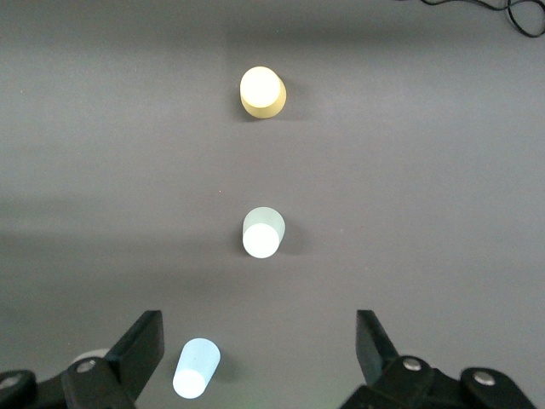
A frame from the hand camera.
**Question:** Does the spot at pixel (366, 74) fall at a range of less than 30 inches from the camera?
A: No
B: Yes
**Answer:** B

**Question:** What's the depth of the spot at pixel (293, 91) in this frame?
A: 91.4 inches
B: 21.6 inches
C: 44.5 inches
**Answer:** B

**Question:** If you stretched a string from the spot at pixel (261, 151) straight to the spot at pixel (293, 91), how long would it be?
A: 3.1 inches
B: 4.4 inches
**Answer:** B

**Question:** Is the spot at pixel (372, 345) farther from the camera than the spot at pixel (417, 51), or is it the other way around?
A: the spot at pixel (372, 345)
B: the spot at pixel (417, 51)
**Answer:** B

**Question:** Report the point-to-point distance between the spot at pixel (272, 244) and the spot at pixel (366, 74).
A: 12.5 inches
B: 49.0 inches
C: 24.8 inches
D: 96.9 inches
**Answer:** A

**Question:** Find the depth of the spot at pixel (272, 244).
A: 7.0 inches
B: 19.9 inches
C: 11.8 inches
D: 33.7 inches
**Answer:** B

